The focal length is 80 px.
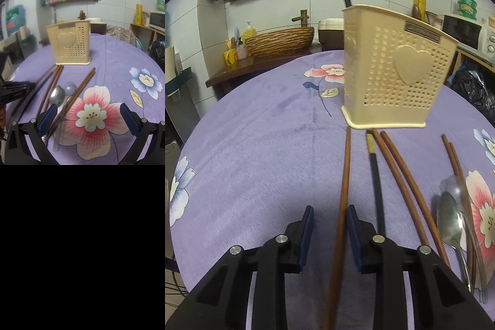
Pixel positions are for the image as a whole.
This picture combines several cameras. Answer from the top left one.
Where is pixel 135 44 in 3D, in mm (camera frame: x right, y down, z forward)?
(593, -442, 656)

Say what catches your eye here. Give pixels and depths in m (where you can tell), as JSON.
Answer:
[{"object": "cream perforated utensil holder", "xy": [70, 44], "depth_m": 0.219}, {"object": "microwave", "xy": [160, 20]}]

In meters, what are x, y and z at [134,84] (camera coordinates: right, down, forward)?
(0.149, 0.006, 0.188)

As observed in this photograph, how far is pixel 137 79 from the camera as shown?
201 millimetres

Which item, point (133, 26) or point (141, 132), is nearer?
point (141, 132)

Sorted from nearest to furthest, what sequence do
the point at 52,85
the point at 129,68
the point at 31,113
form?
the point at 31,113 < the point at 52,85 < the point at 129,68

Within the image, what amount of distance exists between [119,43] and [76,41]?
35.9cm

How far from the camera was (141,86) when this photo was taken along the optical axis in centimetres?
17.9

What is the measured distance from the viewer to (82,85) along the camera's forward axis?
0.197 meters

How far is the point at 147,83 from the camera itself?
18.3cm

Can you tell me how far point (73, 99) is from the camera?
17.1 cm

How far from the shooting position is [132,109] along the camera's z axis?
14.0 cm

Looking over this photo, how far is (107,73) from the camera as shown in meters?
0.229

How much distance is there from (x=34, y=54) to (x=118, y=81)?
0.500m

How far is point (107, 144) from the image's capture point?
99 mm

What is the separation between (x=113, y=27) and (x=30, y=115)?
96.8 centimetres

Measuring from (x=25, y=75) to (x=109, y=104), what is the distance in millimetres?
324

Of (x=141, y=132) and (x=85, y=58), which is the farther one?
(x=85, y=58)
